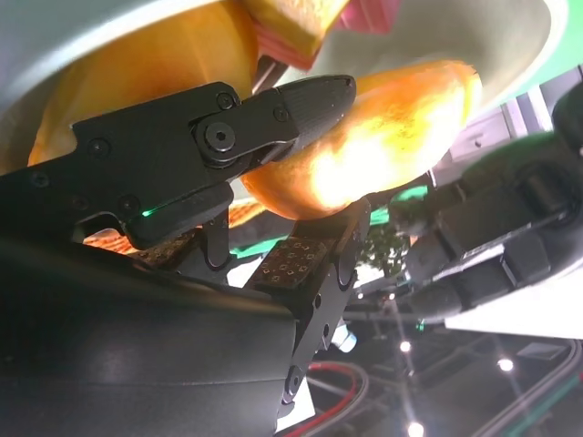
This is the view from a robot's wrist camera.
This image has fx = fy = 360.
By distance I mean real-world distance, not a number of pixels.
I'd like to know the distance between the spot at 521,300 and the spot at 564,298. approx. 0.23 m
Distance of the spot at 470,397 relative to the spot at 434,359? approx. 1.16 m
I'd like to know which is nearer the camera: the spot at 564,298 or the spot at 470,397. the spot at 564,298
What's the depth to the spot at 374,406? approx. 4.12 m
Depth of the spot at 434,359 from the viewer? approx. 4.64 m
Which would the camera see as farther away: the spot at 521,300 or the spot at 476,398? the spot at 476,398
